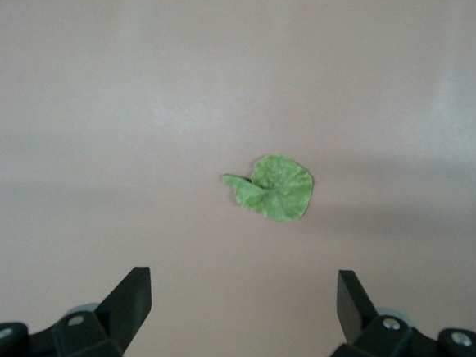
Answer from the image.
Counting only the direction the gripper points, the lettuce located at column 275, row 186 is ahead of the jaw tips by 0.356 metres.
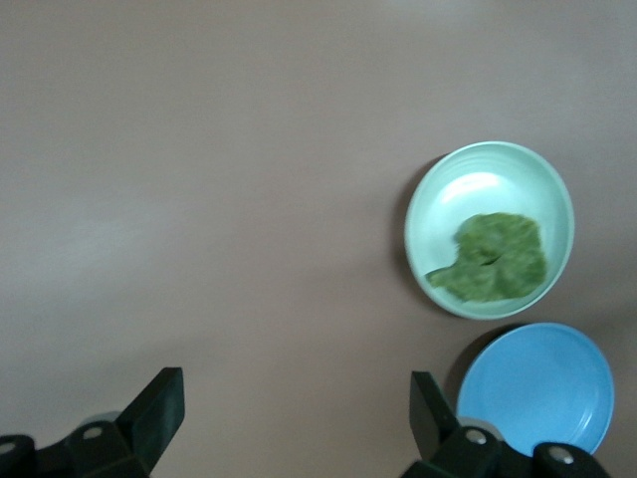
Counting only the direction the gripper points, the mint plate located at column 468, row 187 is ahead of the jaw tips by 0.302 metres.
